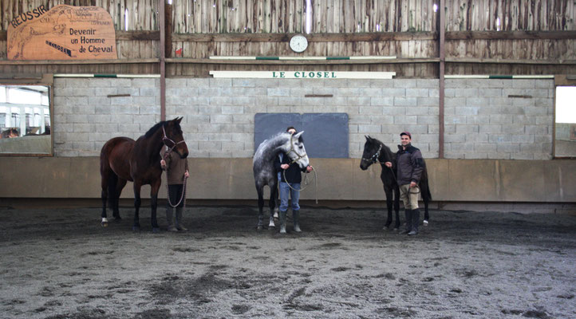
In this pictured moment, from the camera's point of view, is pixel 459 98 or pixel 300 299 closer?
pixel 300 299

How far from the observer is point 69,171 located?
39.9 ft

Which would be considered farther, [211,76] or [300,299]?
[211,76]

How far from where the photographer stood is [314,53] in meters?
12.3

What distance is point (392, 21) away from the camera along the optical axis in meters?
12.3

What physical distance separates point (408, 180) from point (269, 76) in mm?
5043

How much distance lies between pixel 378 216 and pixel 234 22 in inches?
218

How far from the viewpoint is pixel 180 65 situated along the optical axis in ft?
40.7

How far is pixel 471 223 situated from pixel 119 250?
6516 mm

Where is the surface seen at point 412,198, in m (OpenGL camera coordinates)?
(1.97, -0.63, -8.44)

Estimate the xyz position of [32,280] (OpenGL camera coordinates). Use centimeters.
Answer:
(-258, -122, -538)

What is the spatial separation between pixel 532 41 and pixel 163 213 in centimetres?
913

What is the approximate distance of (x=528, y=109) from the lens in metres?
12.0

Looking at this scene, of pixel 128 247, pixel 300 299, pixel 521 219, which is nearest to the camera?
pixel 300 299

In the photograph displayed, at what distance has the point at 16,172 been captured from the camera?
39.8 feet

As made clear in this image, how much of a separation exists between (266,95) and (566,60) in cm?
681

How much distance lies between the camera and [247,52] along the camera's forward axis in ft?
40.6

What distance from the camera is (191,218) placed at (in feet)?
34.9

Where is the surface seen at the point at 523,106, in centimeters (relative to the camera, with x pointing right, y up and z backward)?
(534, 120, -1205)

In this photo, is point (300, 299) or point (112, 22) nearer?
point (300, 299)

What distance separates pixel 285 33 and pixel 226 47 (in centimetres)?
139

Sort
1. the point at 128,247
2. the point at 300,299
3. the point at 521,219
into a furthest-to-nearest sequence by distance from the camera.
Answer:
the point at 521,219, the point at 128,247, the point at 300,299

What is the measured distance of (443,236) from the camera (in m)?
8.50
